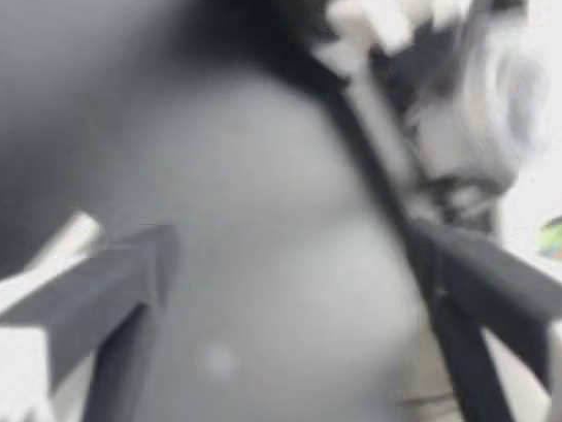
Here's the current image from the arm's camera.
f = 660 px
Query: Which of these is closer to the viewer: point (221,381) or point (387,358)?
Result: I'd say point (221,381).
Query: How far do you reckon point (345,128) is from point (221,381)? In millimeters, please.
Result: Best guess: 323 millimetres.
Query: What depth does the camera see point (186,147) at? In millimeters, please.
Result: Around 377 millimetres.
